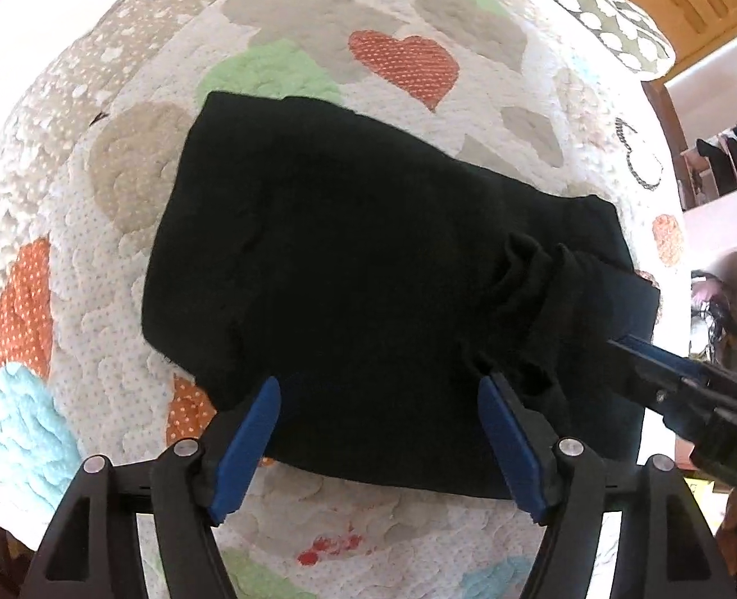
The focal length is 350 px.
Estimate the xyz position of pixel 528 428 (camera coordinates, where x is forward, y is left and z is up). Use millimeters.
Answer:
(81, -42, -35)

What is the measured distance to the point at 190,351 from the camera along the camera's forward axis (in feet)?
0.413

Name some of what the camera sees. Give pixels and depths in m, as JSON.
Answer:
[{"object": "pants", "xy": [374, 278], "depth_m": 0.150}, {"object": "bed", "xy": [340, 9], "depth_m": 0.214}, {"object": "quilt", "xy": [424, 537], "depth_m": 0.167}]

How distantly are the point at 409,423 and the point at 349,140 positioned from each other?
0.430ft

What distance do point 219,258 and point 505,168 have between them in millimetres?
206

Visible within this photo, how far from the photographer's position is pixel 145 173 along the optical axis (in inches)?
6.13

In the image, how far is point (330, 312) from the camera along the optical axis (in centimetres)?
14.3

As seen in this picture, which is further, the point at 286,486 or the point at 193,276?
the point at 286,486

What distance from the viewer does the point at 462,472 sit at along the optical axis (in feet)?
0.523

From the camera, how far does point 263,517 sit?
14.6cm

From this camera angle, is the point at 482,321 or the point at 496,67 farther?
the point at 496,67

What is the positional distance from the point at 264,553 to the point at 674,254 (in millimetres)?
477

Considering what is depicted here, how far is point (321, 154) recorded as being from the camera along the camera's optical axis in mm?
138

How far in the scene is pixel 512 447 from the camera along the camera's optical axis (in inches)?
3.23

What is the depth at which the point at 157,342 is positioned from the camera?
0.128 metres

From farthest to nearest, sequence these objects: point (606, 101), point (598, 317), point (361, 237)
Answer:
1. point (606, 101)
2. point (598, 317)
3. point (361, 237)

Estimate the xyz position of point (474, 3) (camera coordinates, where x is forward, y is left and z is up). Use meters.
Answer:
(0.260, -0.113, 0.320)

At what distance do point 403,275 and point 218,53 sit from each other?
200 millimetres
